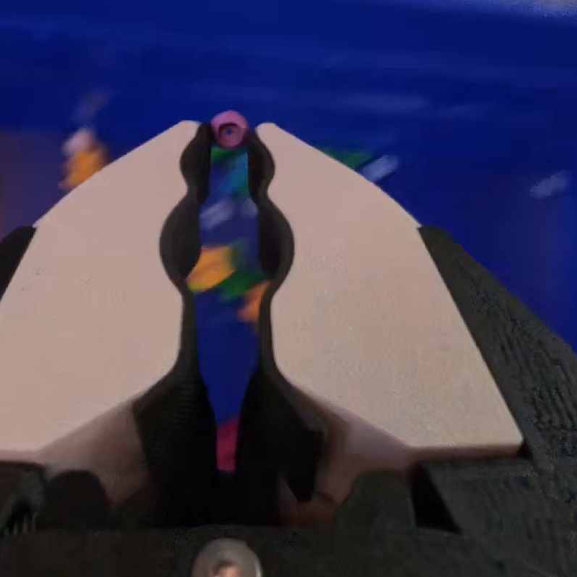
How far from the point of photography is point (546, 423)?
0.239ft

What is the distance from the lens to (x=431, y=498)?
0.220 ft

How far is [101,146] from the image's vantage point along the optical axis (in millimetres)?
195

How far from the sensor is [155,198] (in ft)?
0.322

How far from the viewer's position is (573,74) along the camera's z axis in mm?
162

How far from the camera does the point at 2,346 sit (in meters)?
0.074

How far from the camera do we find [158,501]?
0.204 m

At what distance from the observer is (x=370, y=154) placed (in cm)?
22.2
